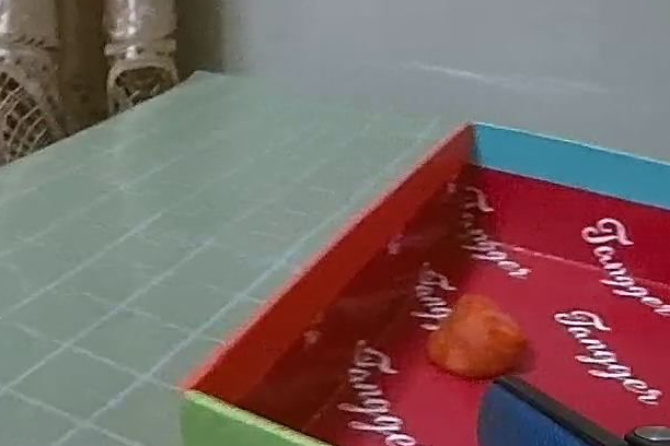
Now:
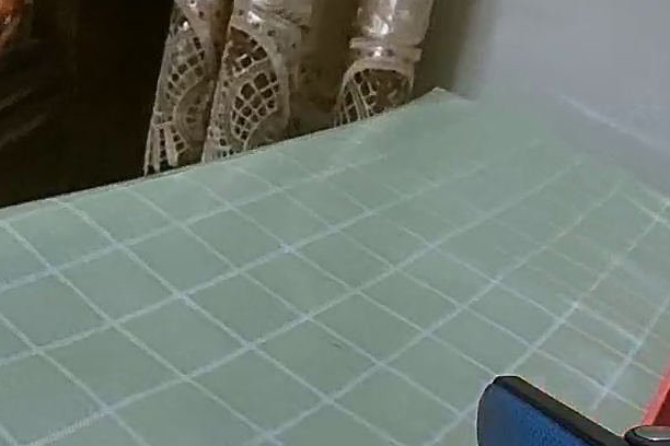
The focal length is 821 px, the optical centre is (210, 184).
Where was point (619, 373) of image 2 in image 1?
hidden
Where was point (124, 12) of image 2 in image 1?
out of view
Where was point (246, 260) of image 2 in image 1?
out of view
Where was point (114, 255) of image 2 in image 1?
out of view
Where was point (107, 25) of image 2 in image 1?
out of view
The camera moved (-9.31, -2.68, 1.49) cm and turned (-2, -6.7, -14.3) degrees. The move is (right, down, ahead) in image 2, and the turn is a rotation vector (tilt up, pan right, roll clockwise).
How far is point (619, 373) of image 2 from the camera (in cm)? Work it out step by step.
In image 1: hidden, so can't triangulate
Depth ≈ 30.8 cm
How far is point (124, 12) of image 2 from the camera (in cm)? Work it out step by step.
In image 1: out of view, so can't triangulate
Depth ≈ 71.4 cm
